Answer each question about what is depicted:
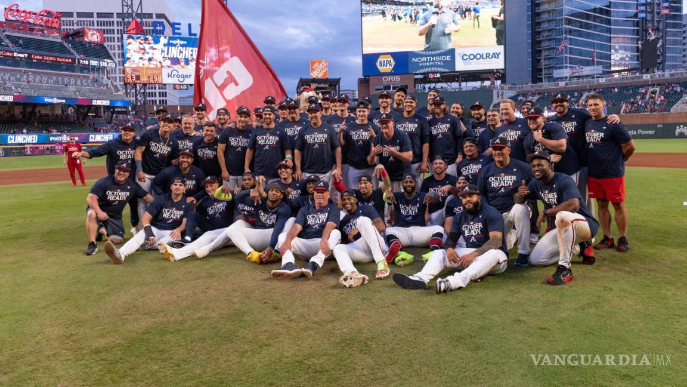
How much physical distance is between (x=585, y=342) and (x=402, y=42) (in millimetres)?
47437

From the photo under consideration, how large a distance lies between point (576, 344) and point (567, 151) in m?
3.96

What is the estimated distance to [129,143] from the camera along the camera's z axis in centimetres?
855

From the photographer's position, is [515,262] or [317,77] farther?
[317,77]

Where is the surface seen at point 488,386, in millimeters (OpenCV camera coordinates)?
(978, 1304, 3092)

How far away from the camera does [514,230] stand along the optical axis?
659 centimetres

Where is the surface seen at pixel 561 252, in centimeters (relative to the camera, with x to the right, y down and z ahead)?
(257, 70, 539)

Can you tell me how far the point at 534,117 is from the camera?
6562 millimetres

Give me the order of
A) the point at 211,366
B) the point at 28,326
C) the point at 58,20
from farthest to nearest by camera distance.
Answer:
the point at 58,20 → the point at 28,326 → the point at 211,366

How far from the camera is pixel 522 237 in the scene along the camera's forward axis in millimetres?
6133

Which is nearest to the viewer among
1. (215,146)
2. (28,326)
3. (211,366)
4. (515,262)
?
(211,366)

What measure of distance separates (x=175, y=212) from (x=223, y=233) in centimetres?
109

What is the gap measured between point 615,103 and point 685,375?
60.8 meters

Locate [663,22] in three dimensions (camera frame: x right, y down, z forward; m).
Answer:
(44.34, -23.68, 63.38)

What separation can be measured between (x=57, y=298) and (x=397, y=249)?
4183 mm

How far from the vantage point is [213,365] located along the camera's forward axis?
3459mm

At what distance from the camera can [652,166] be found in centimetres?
1831

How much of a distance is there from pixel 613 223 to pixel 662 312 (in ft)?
16.7

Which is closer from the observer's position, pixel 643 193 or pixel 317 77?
pixel 643 193

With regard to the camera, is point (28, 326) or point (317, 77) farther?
point (317, 77)

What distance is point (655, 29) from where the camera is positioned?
2371 inches

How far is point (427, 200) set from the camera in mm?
7270

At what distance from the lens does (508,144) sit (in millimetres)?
7422
